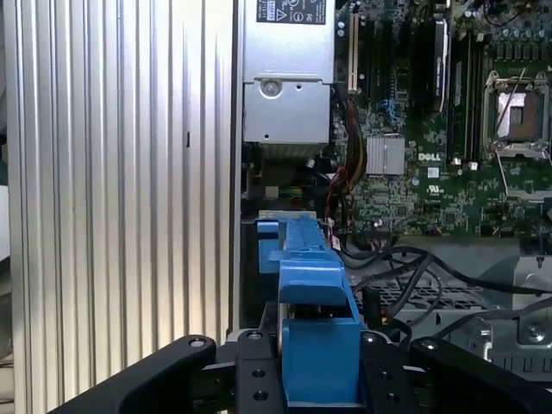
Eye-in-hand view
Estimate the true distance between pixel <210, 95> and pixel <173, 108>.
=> 4.8 centimeters
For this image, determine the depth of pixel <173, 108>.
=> 41.6 centimeters
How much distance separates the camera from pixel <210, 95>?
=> 41.7 centimeters
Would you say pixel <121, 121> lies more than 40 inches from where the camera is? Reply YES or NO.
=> NO
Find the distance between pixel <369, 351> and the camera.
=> 11.2 centimeters
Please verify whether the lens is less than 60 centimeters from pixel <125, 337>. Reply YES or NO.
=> YES
